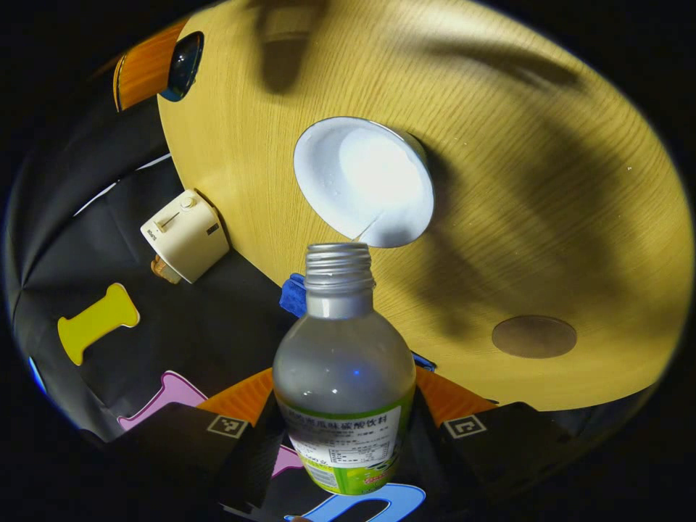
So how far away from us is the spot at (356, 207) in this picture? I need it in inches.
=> 5.2 in
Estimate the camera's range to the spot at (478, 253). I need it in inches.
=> 5.7 in
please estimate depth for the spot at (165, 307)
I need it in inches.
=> 16.0 in
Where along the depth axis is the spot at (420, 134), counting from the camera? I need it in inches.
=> 4.1 in
